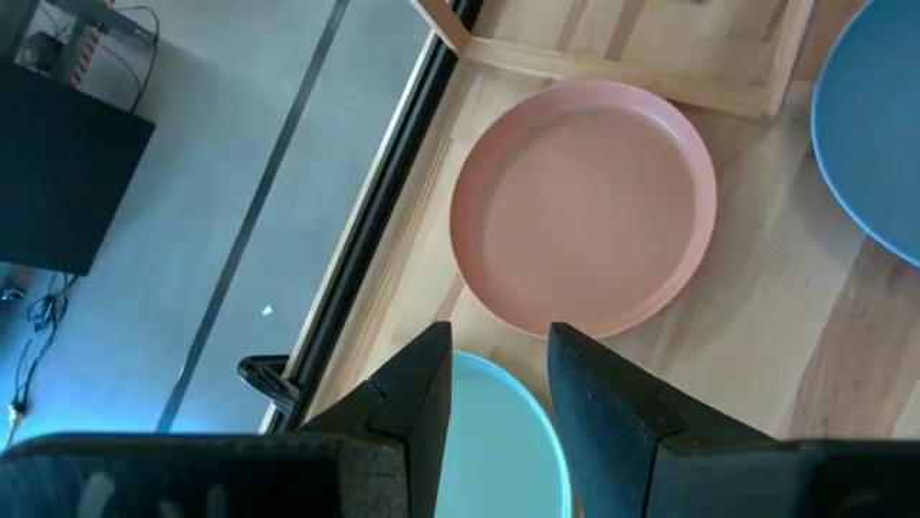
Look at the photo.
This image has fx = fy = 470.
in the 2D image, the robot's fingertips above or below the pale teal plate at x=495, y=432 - above
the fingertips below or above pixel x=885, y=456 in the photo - above
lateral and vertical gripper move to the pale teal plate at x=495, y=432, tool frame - right by 0.01 meters; down by 0.17 meters
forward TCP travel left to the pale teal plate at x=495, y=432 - 0.18 meters
